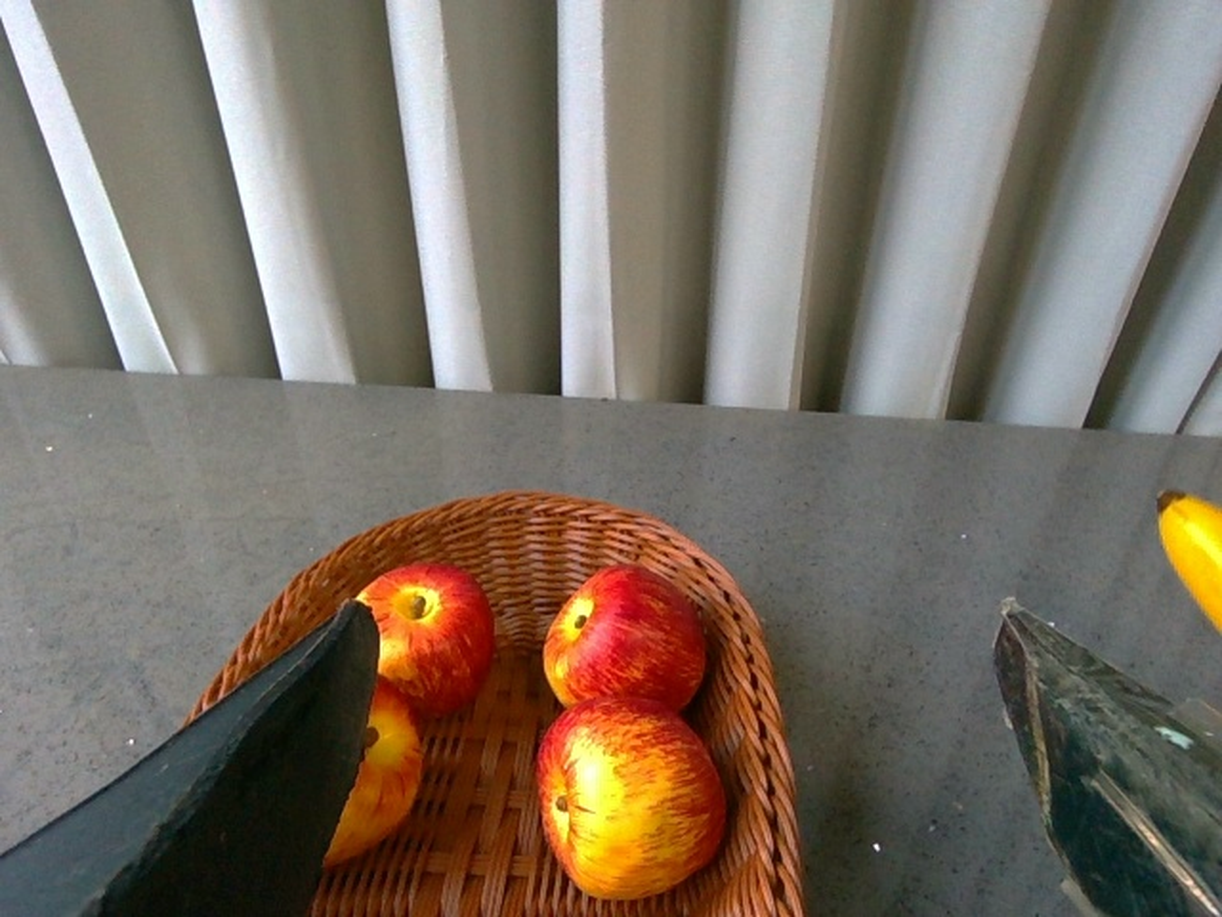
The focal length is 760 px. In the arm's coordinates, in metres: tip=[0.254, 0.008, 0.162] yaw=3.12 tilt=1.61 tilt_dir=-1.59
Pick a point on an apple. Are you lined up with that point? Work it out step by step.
Apple: at (625, 639)
Going straight down, the gripper lands: below the picture
Offset right in the picture: about 0.002 m
Offset up in the picture: about 0.172 m
Picture right, in the arm's axes = (cos(yaw), sin(yaw)) = (cos(3.12), sin(3.12)) = (-1.000, 0.022)
Picture up, in the arm's axes = (-sin(yaw), cos(yaw)) = (-0.022, -1.000)
Move = offset right * picture right + offset up * picture up = 0.002 * (-1.000, 0.022) + 0.172 * (-0.022, -1.000) = (-0.006, -0.172) m
Goal = tip + move = (0.254, 0.008) + (-0.006, -0.172) = (0.248, -0.164) m
Length of the move = sqrt((-0.006)^2 + (-0.172)^2) = 0.172 m
Lined up (within 0.02 m)? 0.172 >= 0.02, so no
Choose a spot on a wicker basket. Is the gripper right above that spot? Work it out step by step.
Wicker basket: at (468, 854)
Going straight down, the gripper lands: below the picture
Offset right in the picture: about -0.060 m
Offset up in the picture: about 0.121 m
Picture right, in the arm's axes = (cos(yaw), sin(yaw)) = (cos(3.12), sin(3.12)) = (-1.000, 0.022)
Picture up, in the arm's axes = (-sin(yaw), cos(yaw)) = (-0.022, -1.000)
Move = offset right * picture right + offset up * picture up = -0.060 * (-1.000, 0.022) + 0.121 * (-0.022, -1.000) = (0.057, -0.122) m
Goal = tip + move = (0.254, 0.008) + (0.057, -0.122) = (0.311, -0.114) m
Length of the move = sqrt(0.057^2 + (-0.122)^2) = 0.135 m
Lined up (within 0.02 m)? 0.135 >= 0.02, so no
